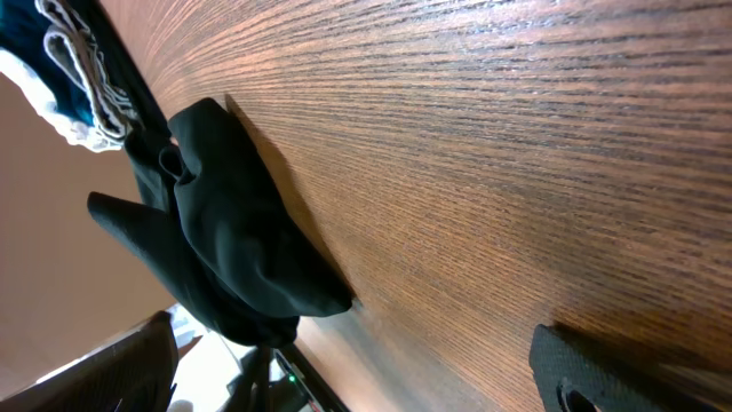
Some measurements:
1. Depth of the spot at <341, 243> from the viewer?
7 inches
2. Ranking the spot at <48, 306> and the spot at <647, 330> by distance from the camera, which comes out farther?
the spot at <48, 306>
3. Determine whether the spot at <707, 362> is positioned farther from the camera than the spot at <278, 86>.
no
